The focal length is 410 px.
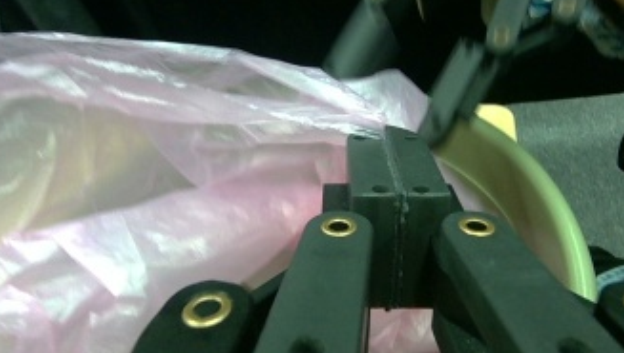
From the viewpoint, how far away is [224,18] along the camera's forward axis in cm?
121.3

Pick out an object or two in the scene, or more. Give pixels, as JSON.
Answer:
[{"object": "bag", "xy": [117, 165]}]

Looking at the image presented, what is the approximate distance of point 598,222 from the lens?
108.5cm

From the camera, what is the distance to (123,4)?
1.308 metres

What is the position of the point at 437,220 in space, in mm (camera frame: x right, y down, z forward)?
(26, 9, 82)

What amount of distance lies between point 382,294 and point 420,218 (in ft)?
0.064

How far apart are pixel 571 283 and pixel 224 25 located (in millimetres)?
1258

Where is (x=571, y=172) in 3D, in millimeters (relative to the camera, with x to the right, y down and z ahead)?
(810, -11, 1219)

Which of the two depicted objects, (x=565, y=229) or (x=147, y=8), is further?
(x=147, y=8)

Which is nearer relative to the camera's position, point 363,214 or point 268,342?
point 268,342

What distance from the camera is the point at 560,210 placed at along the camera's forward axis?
14.0 cm

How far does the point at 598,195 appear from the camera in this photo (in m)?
1.140

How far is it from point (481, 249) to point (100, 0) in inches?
60.90

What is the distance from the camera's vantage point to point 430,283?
85 millimetres

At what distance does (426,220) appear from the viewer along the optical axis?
82 mm

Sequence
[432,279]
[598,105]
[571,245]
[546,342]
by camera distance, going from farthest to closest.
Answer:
[598,105] > [571,245] > [432,279] > [546,342]

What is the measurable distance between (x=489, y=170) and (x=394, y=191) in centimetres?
11.9

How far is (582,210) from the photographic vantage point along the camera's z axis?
111.7 centimetres
